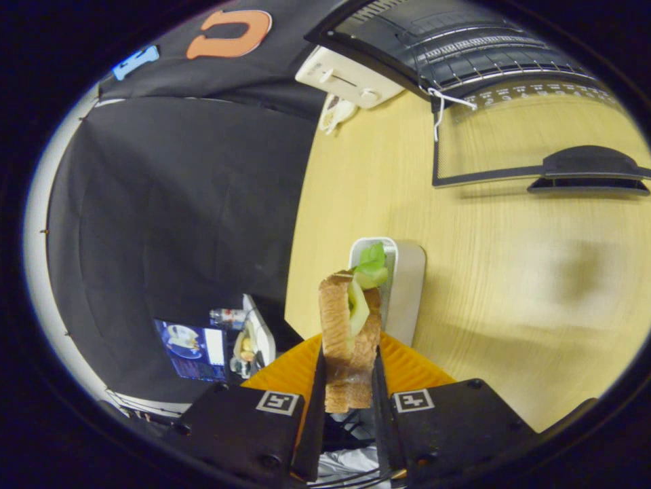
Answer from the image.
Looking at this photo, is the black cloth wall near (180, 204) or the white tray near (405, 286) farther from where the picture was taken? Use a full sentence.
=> Of the black cloth wall near (180, 204) and the white tray near (405, 286), the one farther from the camera is the black cloth wall.
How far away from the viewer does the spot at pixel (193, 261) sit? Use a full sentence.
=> The distance from the camera to the spot at pixel (193, 261) is 71.8 centimeters.
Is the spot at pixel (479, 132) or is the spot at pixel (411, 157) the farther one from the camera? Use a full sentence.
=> Of the spot at pixel (479, 132) and the spot at pixel (411, 157), the one sitting further away is the spot at pixel (411, 157).
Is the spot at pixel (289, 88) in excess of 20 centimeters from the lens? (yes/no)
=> Yes.
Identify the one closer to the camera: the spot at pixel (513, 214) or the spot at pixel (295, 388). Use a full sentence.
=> Of the spot at pixel (295, 388) and the spot at pixel (513, 214), the one nearer the lens is the spot at pixel (295, 388).
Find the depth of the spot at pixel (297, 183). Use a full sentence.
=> The range from the camera to the spot at pixel (297, 183) is 80.5 centimeters.
